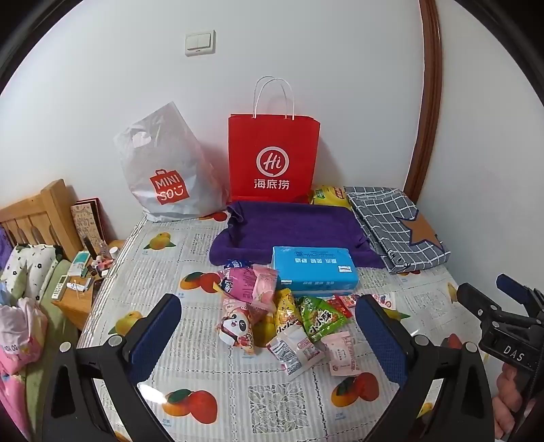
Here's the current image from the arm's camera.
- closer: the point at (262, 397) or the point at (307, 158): the point at (262, 397)
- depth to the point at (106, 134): 0.495 metres
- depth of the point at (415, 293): 0.380 metres
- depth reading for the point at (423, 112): 0.514 metres
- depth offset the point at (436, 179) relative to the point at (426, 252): 0.111 metres
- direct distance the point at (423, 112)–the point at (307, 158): 0.545 metres
